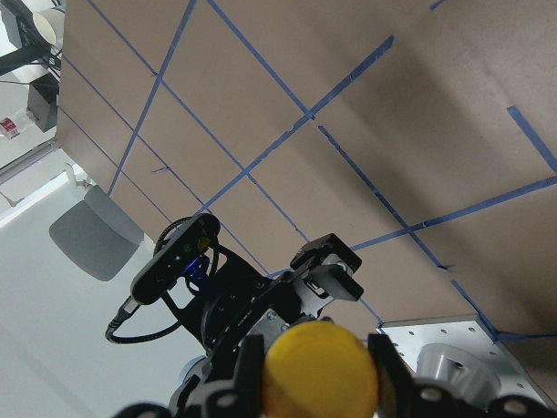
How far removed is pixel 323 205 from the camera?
75.2 centimetres

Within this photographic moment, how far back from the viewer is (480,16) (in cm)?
41.3

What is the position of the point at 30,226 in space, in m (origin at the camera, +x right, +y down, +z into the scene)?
(-1.321, 0.092, 2.267)

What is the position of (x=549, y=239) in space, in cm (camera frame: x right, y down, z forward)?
(33.9, 3.9, 52.5)

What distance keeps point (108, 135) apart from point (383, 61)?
80.4 cm

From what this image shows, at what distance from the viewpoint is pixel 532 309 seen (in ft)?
2.007

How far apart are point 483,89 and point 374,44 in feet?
0.442

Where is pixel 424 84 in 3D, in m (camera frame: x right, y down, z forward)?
(0.171, -0.146, 0.493)

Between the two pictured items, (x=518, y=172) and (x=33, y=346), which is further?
(x=33, y=346)

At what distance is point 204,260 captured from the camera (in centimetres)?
36.6

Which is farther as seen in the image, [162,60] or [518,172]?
[162,60]

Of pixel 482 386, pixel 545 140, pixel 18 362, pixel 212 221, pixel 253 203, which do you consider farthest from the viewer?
pixel 18 362

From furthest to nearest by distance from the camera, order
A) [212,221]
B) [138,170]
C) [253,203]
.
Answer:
[138,170]
[253,203]
[212,221]

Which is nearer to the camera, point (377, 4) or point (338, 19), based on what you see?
point (377, 4)

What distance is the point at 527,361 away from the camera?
27.16 inches

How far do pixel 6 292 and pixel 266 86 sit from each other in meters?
2.082

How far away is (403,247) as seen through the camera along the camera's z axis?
0.697m

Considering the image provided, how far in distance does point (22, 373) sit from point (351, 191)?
2.054 metres

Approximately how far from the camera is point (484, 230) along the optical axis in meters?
0.576

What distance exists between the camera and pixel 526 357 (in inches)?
26.97

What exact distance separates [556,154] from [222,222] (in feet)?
2.371

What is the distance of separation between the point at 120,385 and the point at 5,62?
5.169 ft

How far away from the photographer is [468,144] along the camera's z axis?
0.510 m
